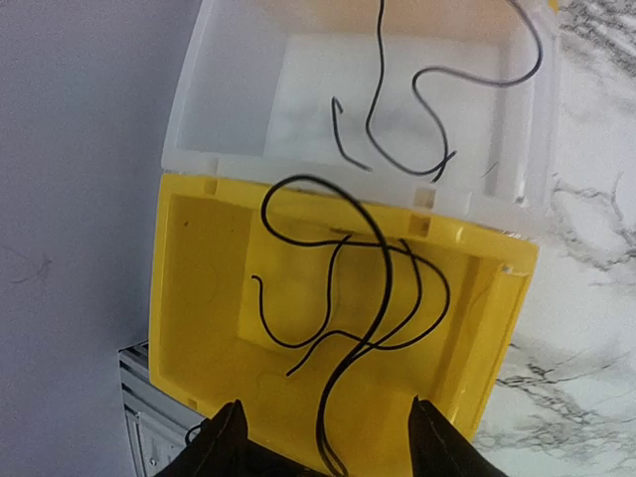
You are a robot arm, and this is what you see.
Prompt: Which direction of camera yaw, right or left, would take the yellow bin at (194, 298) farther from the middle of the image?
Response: right

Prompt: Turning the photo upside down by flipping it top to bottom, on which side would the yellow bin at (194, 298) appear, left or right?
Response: left

